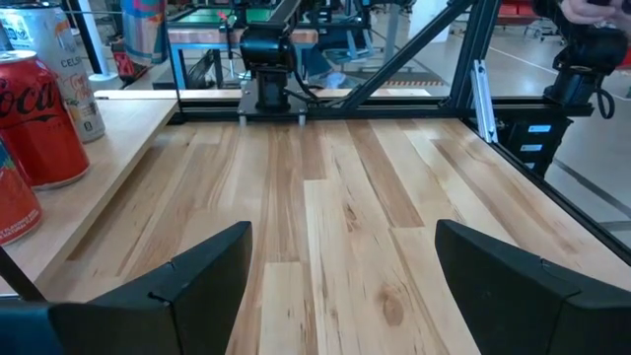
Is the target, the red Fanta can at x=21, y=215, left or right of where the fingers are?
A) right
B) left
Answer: B
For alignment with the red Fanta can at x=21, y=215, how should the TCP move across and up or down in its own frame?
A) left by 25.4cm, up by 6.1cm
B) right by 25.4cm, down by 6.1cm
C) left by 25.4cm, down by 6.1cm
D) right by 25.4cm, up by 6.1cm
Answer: C
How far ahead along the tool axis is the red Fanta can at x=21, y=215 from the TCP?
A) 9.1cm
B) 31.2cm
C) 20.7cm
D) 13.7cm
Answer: D
